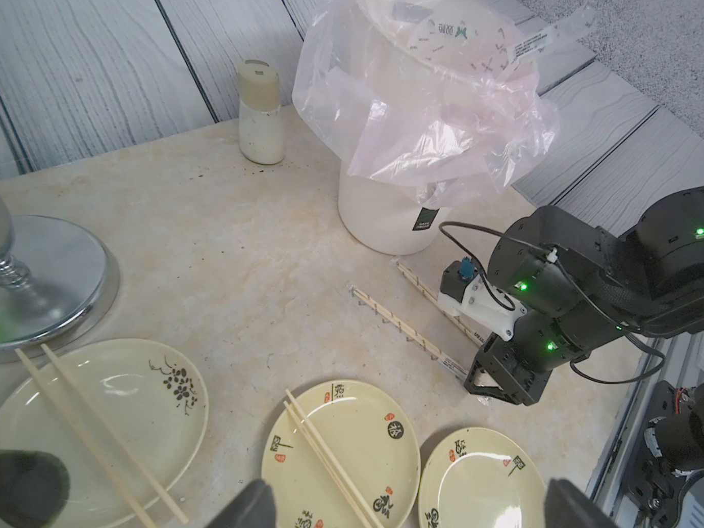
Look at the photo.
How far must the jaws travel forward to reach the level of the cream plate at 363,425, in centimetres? 20 cm
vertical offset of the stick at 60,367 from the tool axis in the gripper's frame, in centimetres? 9 cm down
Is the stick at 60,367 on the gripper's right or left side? Left
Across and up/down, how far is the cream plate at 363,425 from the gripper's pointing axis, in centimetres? 4 cm to the left; 18 cm down
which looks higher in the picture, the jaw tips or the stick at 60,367 The stick at 60,367
